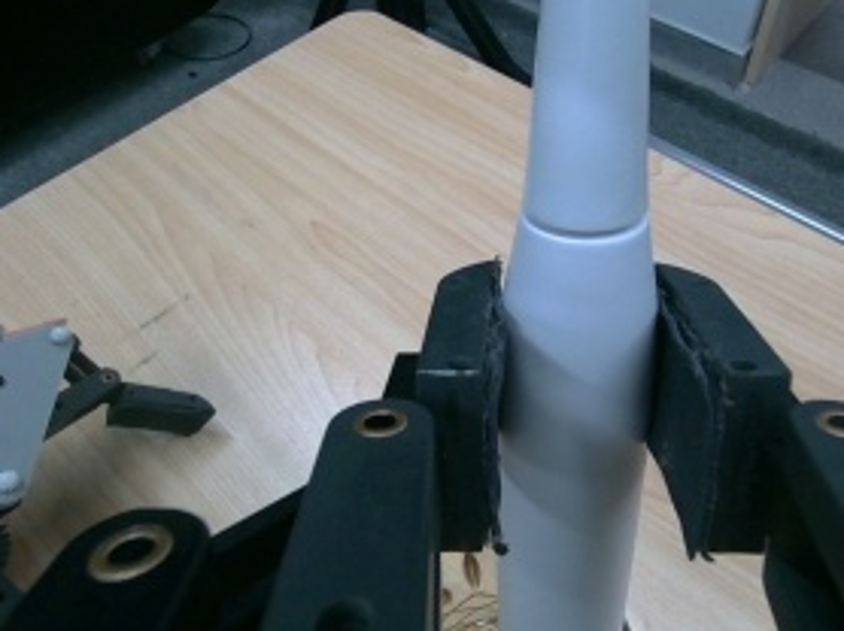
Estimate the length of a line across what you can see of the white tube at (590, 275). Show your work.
Actual size ≈ 1.9 cm
Edges: (508, 274), (654, 277)
Size in the image = √((654 − 508)² + (277 − 274)²) = 146 px
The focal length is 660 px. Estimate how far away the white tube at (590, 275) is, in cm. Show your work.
Depth = focal length × actual size / size in the image = 660 × 1.9 / 146 = 8.6 cm
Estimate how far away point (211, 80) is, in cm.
146.5
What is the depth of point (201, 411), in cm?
29.9
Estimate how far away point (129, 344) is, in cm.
34.3
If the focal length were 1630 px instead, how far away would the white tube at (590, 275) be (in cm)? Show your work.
Depth = focal length × actual size / size in the image = 1630 × 1.9 / 146 = 21.2 cm
